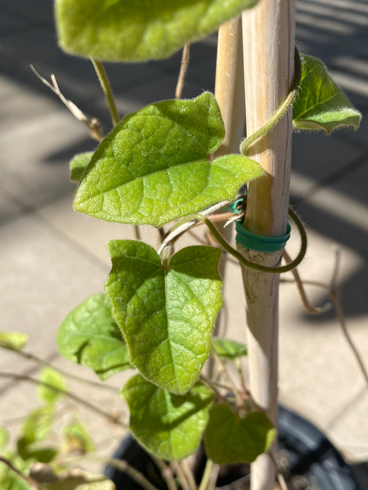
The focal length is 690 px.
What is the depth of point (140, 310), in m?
0.20
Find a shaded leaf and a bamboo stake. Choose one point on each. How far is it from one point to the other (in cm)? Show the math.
Shaded leaf: at (163, 165), depth ≈ 19.0 cm
Bamboo stake: at (228, 104), depth ≈ 23.6 cm
Difference across the image ≈ 3.4 cm
Depth difference = 23.6 − 19.0 = 4.6 cm
Distance = √(difference across the image² + depth difference²) = √(3.4² + 4.6²) = 5.7 cm
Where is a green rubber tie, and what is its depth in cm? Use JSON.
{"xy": [260, 239], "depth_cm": 21.0}
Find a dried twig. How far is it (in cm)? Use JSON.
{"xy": [73, 108], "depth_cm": 25.4}
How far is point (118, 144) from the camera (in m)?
0.18
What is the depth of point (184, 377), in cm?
19.5
